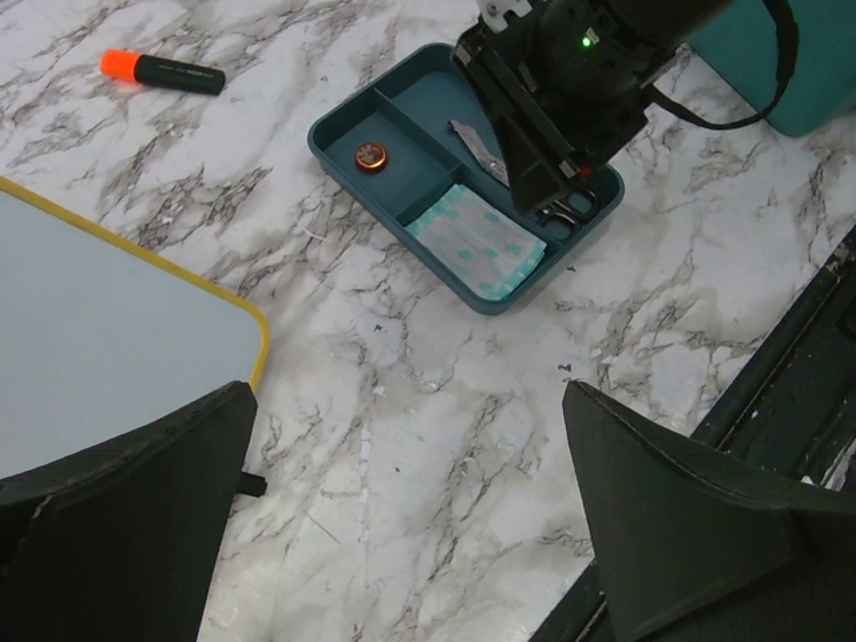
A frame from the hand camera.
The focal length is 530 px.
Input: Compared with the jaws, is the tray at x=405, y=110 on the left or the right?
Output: left
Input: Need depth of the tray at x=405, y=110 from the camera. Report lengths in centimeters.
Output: 45.2
